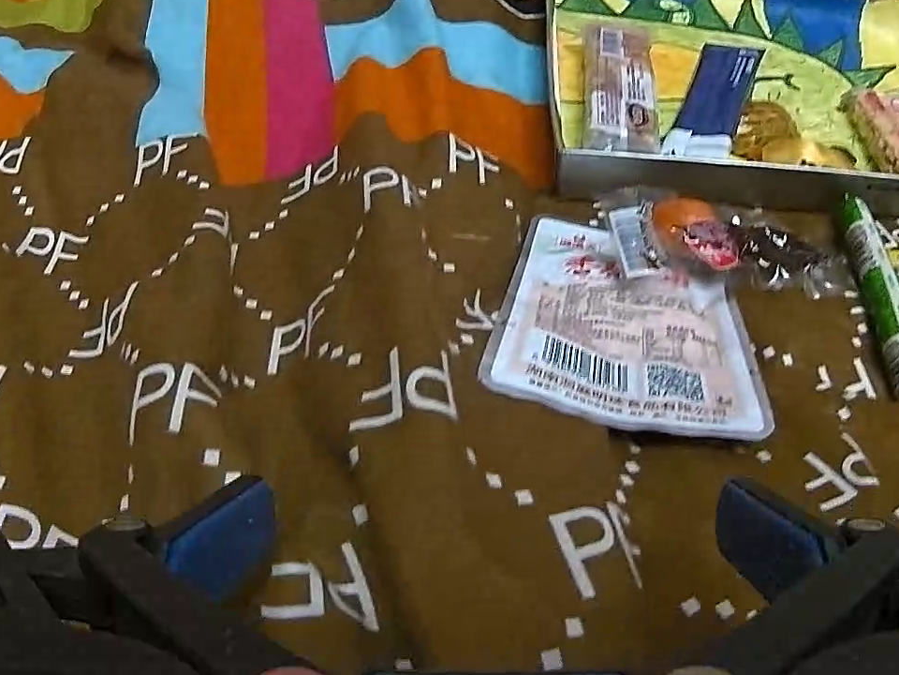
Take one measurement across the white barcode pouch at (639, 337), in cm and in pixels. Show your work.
Actual span ≈ 9.8 cm
Edge pixels: (507, 297), (758, 374)
Apparent span = sqrt((758 - 507)^2 + (374 - 297)^2) = 263 px
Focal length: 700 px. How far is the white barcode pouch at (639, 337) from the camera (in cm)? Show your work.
Depth = focal length * actual span / apparent span = 700 * 9.8 / 263 = 26.1 cm
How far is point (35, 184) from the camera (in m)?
0.279
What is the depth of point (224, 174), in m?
0.331
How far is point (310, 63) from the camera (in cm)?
38.9
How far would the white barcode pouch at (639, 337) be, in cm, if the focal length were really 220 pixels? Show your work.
Depth = focal length * actual span / apparent span = 220 * 9.8 / 263 = 8.2 cm
